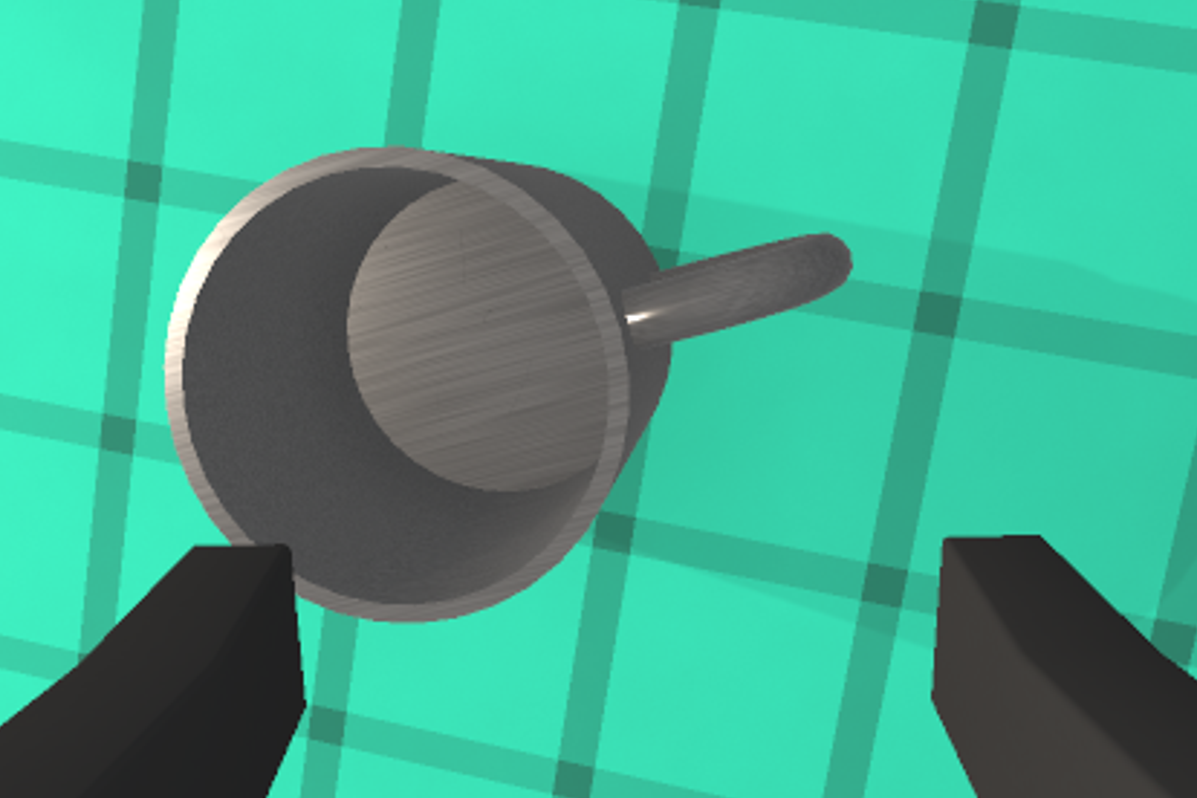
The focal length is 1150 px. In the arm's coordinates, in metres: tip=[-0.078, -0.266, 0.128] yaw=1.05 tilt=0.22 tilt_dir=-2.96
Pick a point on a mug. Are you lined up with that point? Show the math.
Mug: at (438, 368)
Going straight down, the gripper lands at: (700, 399)
Offset right in the picture ≈ -0.057 m
Offset up in the picture ≈ 0.007 m
Picture right, in the arm's axes = (cos(yaw), sin(yaw)) = (cos(1.05), sin(1.05)) = (0.498, 0.867)
Picture up, in the arm's axes = (-sin(yaw), cos(yaw)) = (-0.867, 0.498)
Move = offset right × picture right + offset up × picture up = -0.057 × (0.498, 0.867) + 0.007 × (-0.867, 0.498) = (-0.034, -0.046) m
Goal = tip + move = (-0.078, -0.266) + (-0.034, -0.046) = (-0.112, -0.312) m
Distance to move = √((-0.034)² + (-0.046)²) = 0.057 m
Lined up (within 0.02 m)? 0.057 ≥ 0.02, so no
